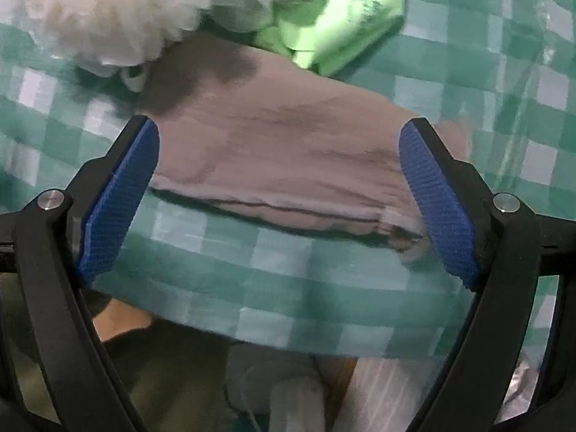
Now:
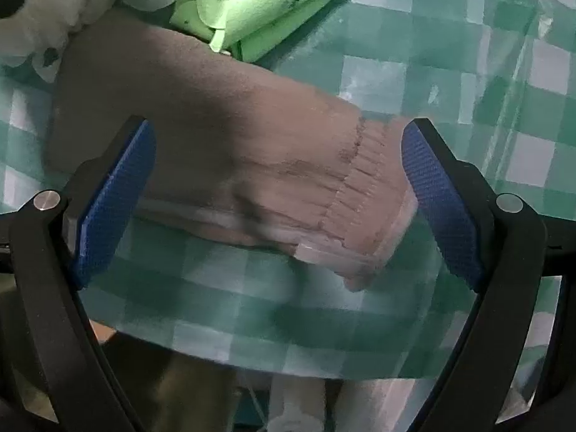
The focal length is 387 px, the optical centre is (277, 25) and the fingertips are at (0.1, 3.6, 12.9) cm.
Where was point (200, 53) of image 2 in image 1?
[285, 67]
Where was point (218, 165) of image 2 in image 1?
[298, 157]
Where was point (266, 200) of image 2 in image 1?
[346, 185]
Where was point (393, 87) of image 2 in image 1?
[433, 101]
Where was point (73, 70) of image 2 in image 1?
[162, 81]
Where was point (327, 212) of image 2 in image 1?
[395, 192]
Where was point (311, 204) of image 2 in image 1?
[384, 186]
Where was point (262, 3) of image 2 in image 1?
[341, 31]
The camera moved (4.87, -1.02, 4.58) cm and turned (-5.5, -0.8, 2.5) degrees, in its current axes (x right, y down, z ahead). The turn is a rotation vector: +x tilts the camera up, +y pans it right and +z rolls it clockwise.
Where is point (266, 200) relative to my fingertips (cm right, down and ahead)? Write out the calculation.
In image 1: (346, 185)
Lens distortion: too large to triangulate
Estimated depth ≈ 15.4 cm
Right of the camera ≈ -0.5 cm
Down from the camera ≈ 7.6 cm
From the fingertips = (right, down, depth) - fingertips = (-0.5, 7.6, 15.4) - (0.1, 3.6, 12.9) = (-0.6, 4.0, 2.5) cm
Would closing now pinch that exact spot? no
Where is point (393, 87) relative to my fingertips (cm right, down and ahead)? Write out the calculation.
In image 1: (433, 101)
Lens distortion: too large to triangulate
Estimated depth ≈ 20.5 cm
Right of the camera ≈ 6.4 cm
Down from the camera ≈ 3.5 cm
From the fingertips = (right, down, depth) - fingertips = (6.4, 3.5, 20.5) - (0.1, 3.6, 12.9) = (6.3, -0.1, 7.6) cm
Would closing now pinch that exact spot? no
